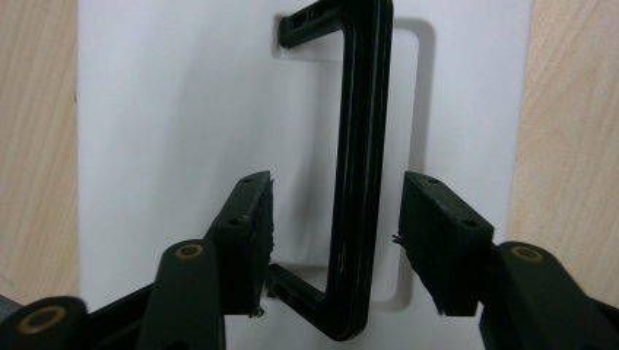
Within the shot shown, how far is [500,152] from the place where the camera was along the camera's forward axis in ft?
0.399

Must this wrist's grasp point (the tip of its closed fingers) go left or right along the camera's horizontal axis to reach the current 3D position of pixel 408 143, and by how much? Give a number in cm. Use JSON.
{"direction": "right", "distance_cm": 2.9}

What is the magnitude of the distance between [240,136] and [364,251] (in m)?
0.067

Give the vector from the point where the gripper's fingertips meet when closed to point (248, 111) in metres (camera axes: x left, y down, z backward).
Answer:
(0.034, -0.033, -0.012)

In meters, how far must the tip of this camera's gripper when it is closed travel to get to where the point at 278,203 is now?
0.027

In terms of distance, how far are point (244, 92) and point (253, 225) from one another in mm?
66

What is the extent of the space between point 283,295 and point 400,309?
49mm

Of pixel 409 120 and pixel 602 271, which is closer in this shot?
pixel 409 120

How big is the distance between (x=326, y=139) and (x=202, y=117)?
0.050 m

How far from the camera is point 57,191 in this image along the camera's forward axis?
0.554 feet

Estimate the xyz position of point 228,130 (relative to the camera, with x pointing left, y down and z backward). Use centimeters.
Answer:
(3.2, -1.8, -12.6)

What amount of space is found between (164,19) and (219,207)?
0.078 metres

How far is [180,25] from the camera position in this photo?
0.124 m

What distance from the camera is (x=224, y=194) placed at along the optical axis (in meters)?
0.129

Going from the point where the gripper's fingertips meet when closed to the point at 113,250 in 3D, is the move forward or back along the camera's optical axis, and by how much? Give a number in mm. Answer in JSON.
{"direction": "forward", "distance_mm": 22}

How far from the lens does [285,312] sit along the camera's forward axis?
0.131 meters

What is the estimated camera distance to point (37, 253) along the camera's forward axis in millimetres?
174

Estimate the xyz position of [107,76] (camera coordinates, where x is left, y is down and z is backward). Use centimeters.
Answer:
(8.2, -4.0, -12.8)

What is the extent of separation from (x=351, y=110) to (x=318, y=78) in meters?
0.038

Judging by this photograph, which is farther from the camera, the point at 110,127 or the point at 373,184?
the point at 110,127

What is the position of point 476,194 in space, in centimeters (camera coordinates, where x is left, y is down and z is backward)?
(-6.6, 0.8, -12.4)

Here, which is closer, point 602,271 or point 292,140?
point 292,140

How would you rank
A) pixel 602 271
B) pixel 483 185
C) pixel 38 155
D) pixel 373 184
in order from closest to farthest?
1. pixel 373 184
2. pixel 483 185
3. pixel 602 271
4. pixel 38 155

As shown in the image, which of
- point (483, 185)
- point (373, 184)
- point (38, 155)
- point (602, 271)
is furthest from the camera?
point (38, 155)

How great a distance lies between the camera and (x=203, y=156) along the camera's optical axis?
128 millimetres

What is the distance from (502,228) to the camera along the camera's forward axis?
123 mm

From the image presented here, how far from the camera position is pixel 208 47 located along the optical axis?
12.4 cm
